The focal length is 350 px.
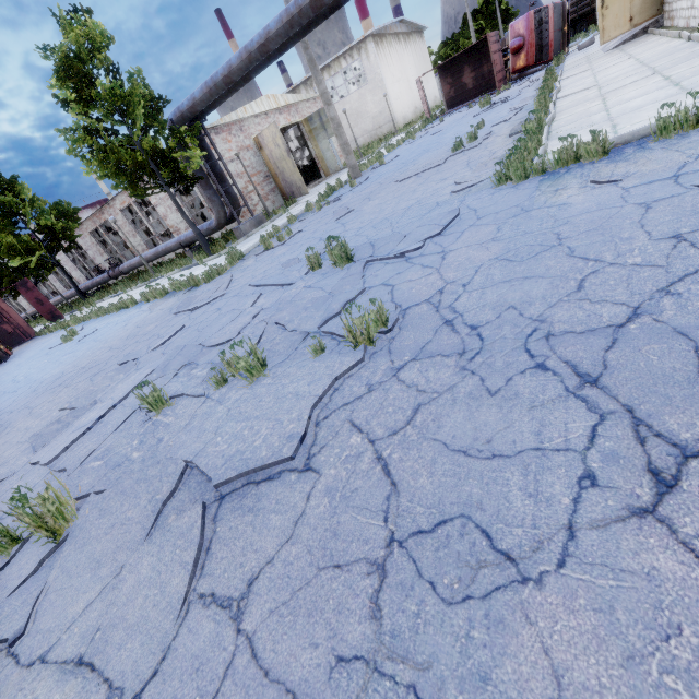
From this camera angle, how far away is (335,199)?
13164mm

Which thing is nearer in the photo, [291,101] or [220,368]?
[220,368]

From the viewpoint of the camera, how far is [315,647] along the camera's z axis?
4.94 ft

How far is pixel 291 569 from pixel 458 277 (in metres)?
3.09

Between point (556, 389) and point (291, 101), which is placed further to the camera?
point (291, 101)

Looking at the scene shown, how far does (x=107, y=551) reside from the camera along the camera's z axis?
2.56m

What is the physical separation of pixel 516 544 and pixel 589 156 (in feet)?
18.6

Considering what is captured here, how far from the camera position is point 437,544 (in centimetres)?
163

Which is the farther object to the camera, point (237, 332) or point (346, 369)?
point (237, 332)

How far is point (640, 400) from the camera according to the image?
178 centimetres

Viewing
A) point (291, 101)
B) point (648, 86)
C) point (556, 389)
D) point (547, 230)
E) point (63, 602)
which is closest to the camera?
point (556, 389)

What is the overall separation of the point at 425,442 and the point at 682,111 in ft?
17.8

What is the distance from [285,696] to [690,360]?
2489mm

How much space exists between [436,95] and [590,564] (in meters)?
53.7

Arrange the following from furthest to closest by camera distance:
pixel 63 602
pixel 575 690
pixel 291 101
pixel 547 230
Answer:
pixel 291 101
pixel 547 230
pixel 63 602
pixel 575 690

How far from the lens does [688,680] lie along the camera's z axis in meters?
1.03

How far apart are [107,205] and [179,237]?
10.9m

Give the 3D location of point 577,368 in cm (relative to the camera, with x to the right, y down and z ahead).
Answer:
(138, 12, 211)

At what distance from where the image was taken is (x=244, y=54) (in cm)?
1120

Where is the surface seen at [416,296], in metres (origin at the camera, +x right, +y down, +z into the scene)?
(0.73, -0.58, 3.82)

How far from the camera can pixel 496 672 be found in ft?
3.97

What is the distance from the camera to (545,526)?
59.2 inches

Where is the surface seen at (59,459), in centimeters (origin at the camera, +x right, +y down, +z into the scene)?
(-362, 137, 437)
